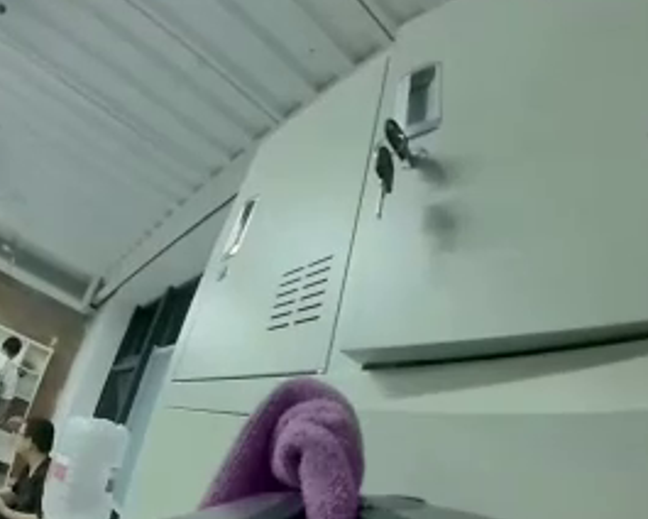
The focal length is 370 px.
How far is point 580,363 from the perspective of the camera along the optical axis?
0.416 feet

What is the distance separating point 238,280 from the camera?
40.9cm

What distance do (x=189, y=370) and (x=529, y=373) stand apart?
34.6 cm

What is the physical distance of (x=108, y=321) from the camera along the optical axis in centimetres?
352.3

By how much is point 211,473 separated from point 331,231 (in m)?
0.23

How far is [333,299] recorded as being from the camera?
26.8 centimetres

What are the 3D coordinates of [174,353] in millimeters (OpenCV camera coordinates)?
(-188, 115, 435)

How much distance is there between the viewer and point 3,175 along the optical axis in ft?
8.59

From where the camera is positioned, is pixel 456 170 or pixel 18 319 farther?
pixel 18 319

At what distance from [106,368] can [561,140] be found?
4113 millimetres

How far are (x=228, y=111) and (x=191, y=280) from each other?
1.59 meters

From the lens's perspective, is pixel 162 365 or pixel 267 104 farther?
pixel 162 365

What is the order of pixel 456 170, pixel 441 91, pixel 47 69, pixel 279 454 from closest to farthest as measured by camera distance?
pixel 279 454, pixel 456 170, pixel 441 91, pixel 47 69

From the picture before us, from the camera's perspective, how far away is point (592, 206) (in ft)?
0.49

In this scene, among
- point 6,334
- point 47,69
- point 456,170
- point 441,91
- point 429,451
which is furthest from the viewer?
point 6,334

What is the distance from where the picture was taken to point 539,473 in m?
0.11

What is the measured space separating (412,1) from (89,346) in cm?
407.4

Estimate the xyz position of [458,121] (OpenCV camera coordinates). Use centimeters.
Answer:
(9.3, -9.8, 24.7)

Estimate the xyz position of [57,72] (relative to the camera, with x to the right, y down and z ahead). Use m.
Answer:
(-1.502, -1.108, 1.780)

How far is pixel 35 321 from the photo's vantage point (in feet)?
11.96

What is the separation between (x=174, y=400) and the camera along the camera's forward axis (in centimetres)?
37.3

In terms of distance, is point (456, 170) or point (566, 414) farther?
point (456, 170)

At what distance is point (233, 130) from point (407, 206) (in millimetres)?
1998
